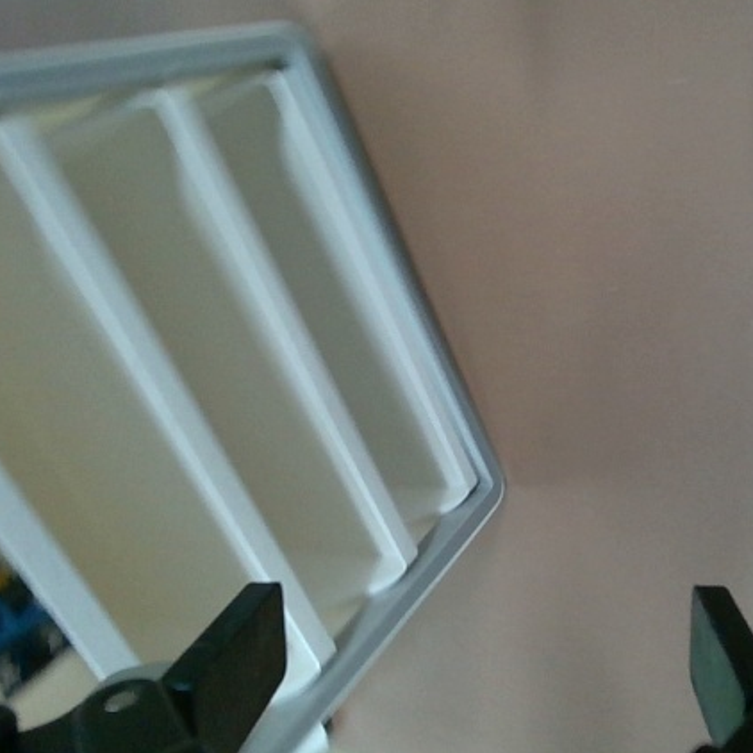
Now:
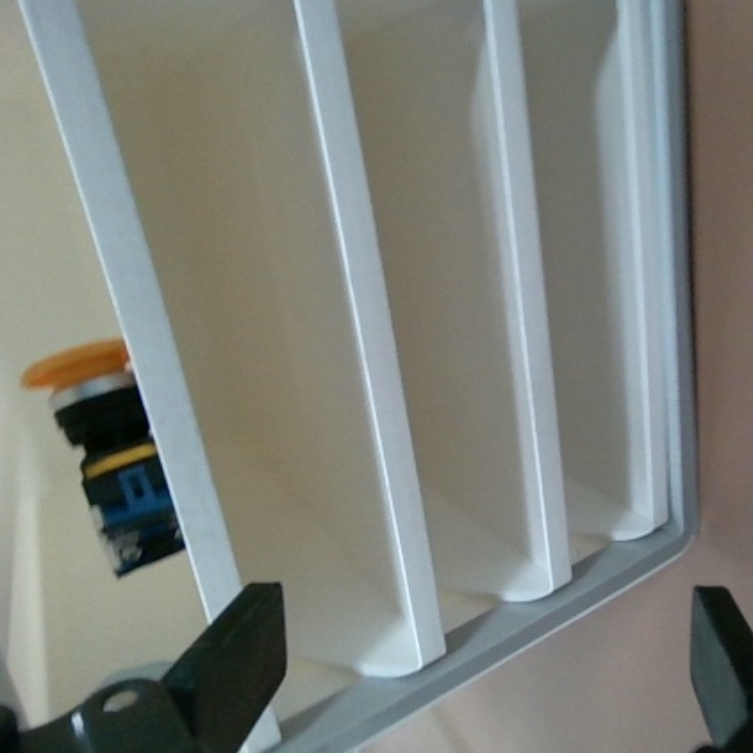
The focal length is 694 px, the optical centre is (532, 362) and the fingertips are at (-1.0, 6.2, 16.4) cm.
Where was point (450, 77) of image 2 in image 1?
[160, 182]
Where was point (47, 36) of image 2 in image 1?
out of view
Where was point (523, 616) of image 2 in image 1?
[391, 597]
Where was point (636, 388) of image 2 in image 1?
[410, 385]
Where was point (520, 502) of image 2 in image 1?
[353, 514]
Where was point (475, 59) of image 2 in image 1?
[176, 161]
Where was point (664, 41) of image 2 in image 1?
[327, 110]
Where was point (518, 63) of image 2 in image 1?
[214, 155]
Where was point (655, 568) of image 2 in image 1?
[483, 520]
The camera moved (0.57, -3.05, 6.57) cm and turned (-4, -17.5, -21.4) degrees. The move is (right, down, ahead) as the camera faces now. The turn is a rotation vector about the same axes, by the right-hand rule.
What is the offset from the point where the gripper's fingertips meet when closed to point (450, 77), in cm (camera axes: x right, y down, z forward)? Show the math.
Same point in image 1: (160, 182)
Lens distortion: small, but the parallax is too slight for a reliable depth
Depth by eye ~ 26.2 cm
Right of the camera = (x - centre x) * depth / focal length = (450 - 532) * 26.2 / 694 = -3.1 cm
Down from the camera = (y - centre y) * depth / focal length = (77 - 362) * 26.2 / 694 = -10.8 cm
From the fingertips = (right, down, depth) - fingertips = (-3.1, -10.8, 26.2) - (-1.0, 6.2, 16.4) = (-2.1, -17.0, 9.8) cm
Would closing now pinch that exact spot? no
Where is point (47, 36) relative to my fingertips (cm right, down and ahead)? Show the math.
Same point in image 1: out of view, so can't triangulate
Depth by eye ~ 16.9 cm
Right of the camera = (x - centre x) * depth / focal length = (47 - 532) * 16.9 / 694 = -11.8 cm
Down from the camera = (y - centre y) * depth / focal length = (36 - 362) * 16.9 / 694 = -7.9 cm
From the fingertips = (right, down, depth) - fingertips = (-11.8, -7.9, 16.9) - (-1.0, 6.2, 16.4) = (-10.8, -14.1, 0.5) cm
Would closing now pinch that exact spot? no
